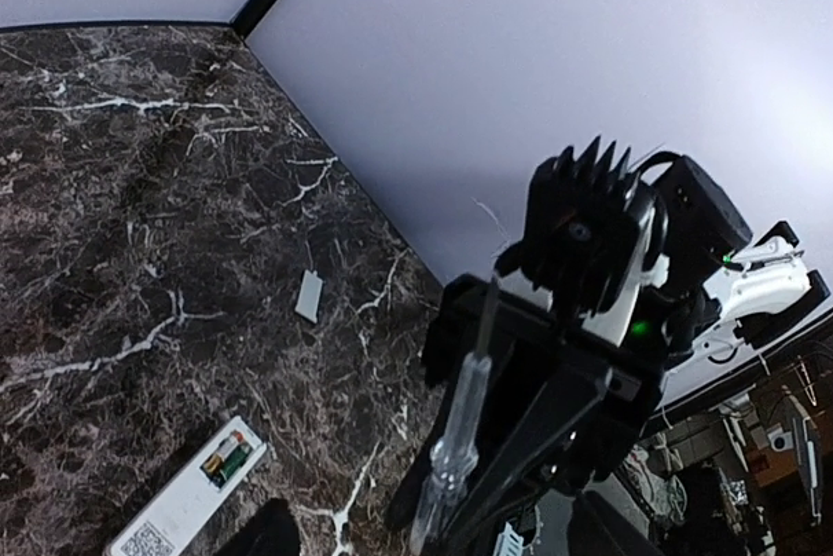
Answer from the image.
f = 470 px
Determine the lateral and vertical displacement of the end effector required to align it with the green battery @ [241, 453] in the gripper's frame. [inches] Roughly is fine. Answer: left: 5in; down: 6in
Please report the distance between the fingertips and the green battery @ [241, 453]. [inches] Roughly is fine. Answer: 11in
